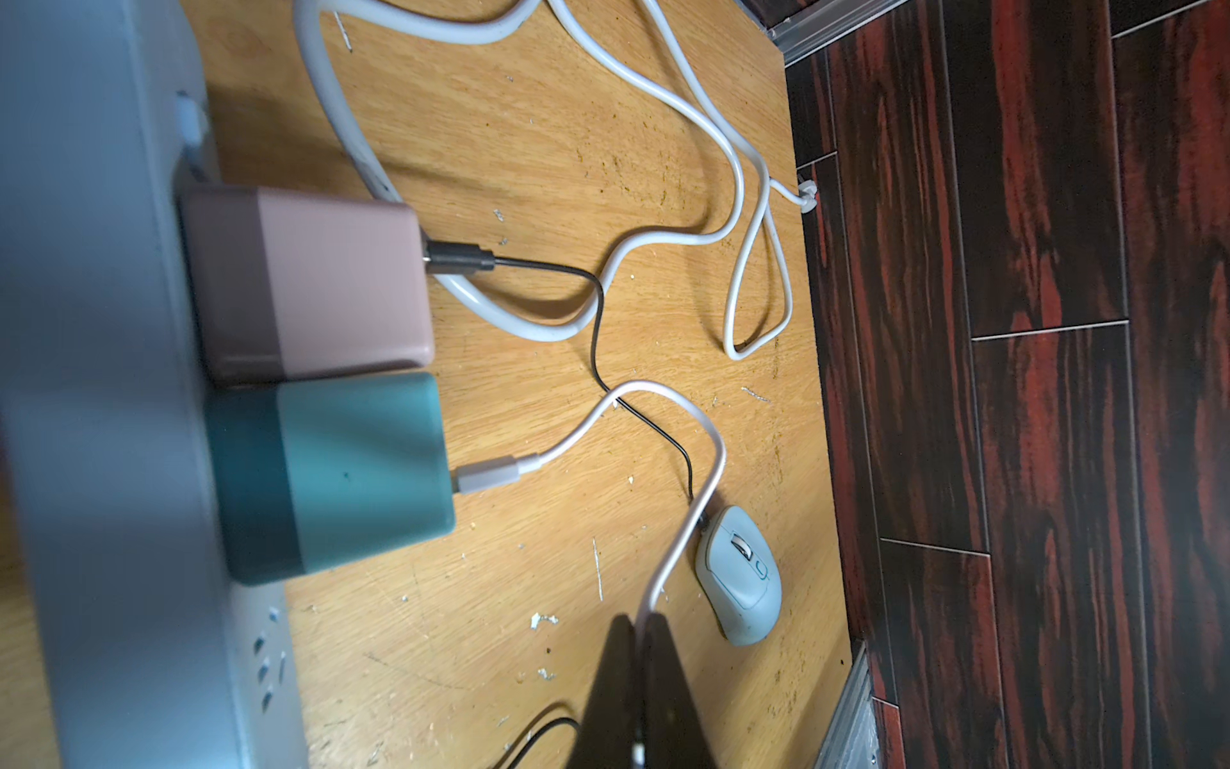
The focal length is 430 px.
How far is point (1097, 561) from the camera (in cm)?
42.2
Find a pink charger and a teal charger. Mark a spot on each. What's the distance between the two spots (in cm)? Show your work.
Pink charger: at (313, 287), depth ≈ 9.8 cm
Teal charger: at (334, 473), depth ≈ 9.6 cm
Offset across the image ≈ 4.0 cm
Depth offset = 9.8 − 9.6 = 0.2 cm
Distance = √(offset across the image² + depth offset²) = √(4.0² + 0.2²) = 4.0 cm
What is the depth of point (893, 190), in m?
0.476
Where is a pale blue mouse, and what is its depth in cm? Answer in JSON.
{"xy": [740, 575], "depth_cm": 29.1}
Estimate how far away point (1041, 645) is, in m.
0.460
